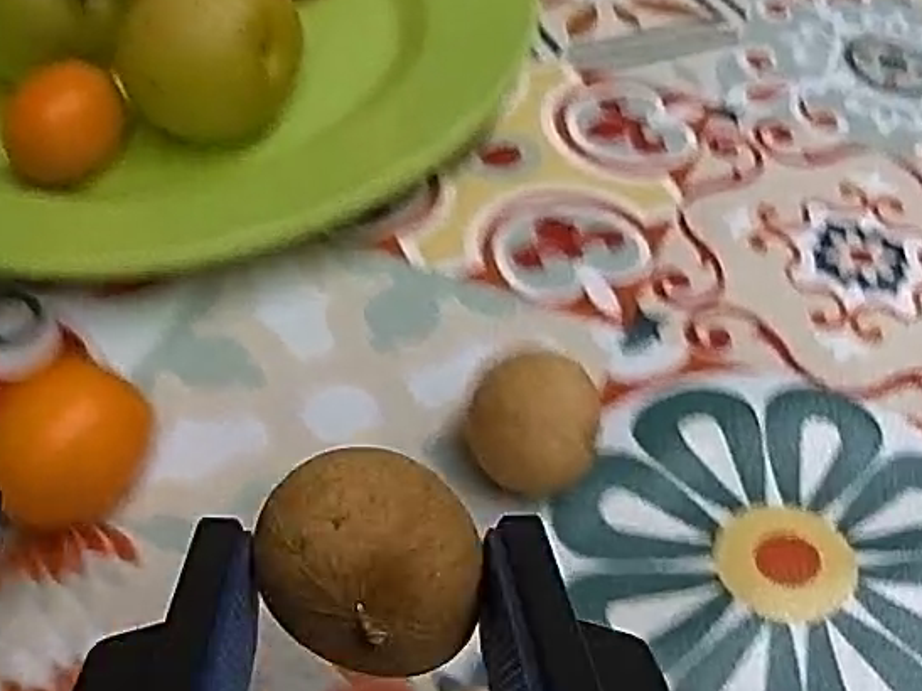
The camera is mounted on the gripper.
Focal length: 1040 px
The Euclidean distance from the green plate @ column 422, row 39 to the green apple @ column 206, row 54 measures 7.2 cm.
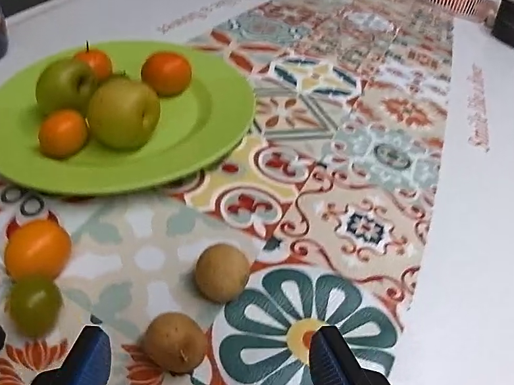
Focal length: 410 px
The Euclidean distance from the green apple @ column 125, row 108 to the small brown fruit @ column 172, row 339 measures 15.2 cm.
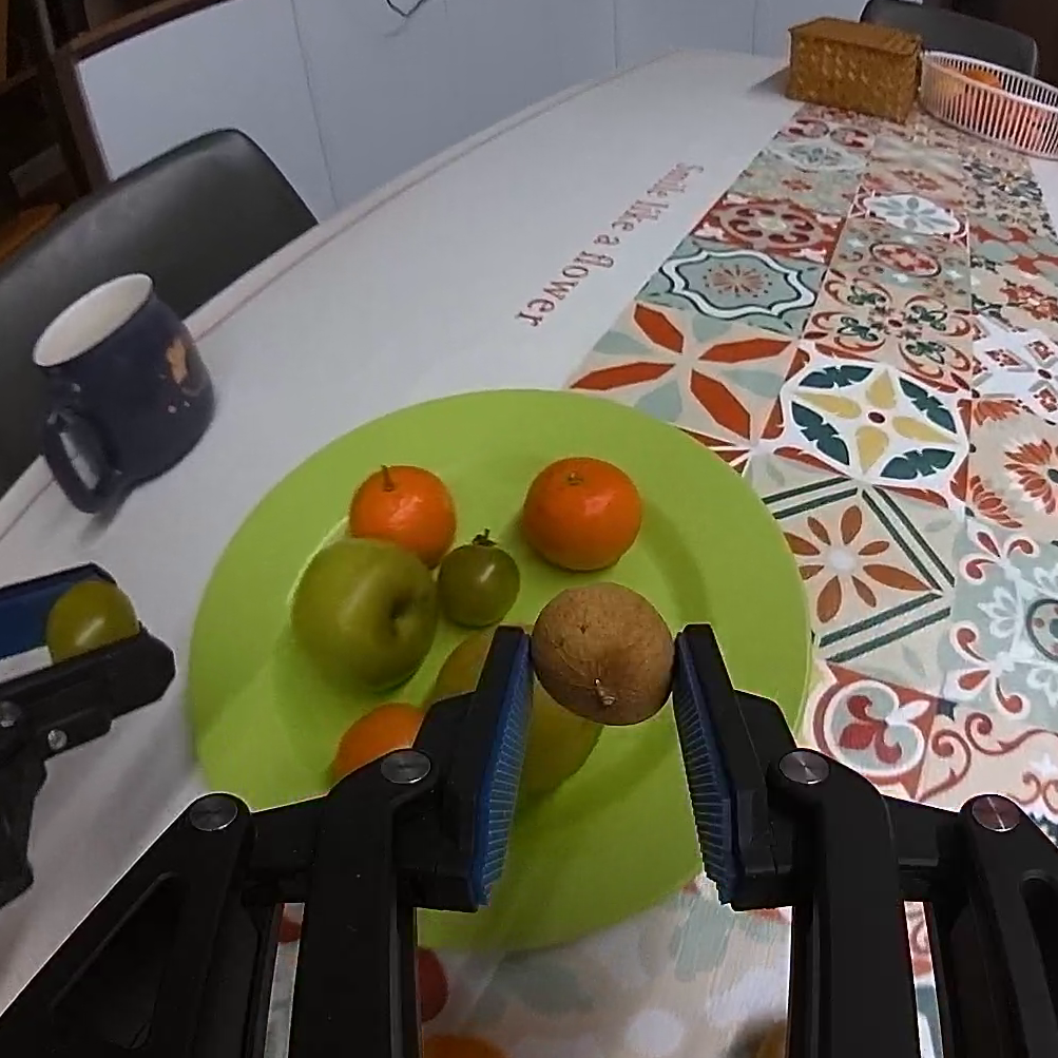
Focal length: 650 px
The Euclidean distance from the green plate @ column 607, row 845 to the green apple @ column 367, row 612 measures 9.7 cm.
